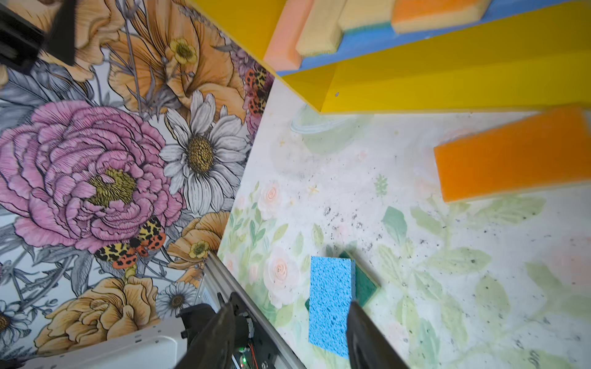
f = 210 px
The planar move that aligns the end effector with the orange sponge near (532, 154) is 10 inches right and 1 inch up.
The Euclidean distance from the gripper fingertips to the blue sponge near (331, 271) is 9 inches.
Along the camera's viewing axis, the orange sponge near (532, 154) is 8 inches out.
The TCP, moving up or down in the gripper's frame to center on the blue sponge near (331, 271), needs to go 6 inches down.
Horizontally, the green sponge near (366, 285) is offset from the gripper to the right.
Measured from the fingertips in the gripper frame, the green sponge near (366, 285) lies 4 inches right, 6 inches down and 6 inches forward.
